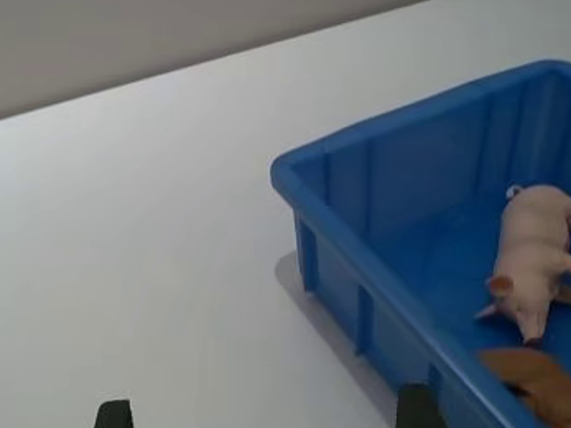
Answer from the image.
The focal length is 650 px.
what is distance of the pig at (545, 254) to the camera 295 millimetres
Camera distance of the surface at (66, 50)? 461 millimetres
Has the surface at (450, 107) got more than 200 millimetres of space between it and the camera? Yes
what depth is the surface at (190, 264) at 345 millimetres
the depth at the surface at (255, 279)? 337 millimetres
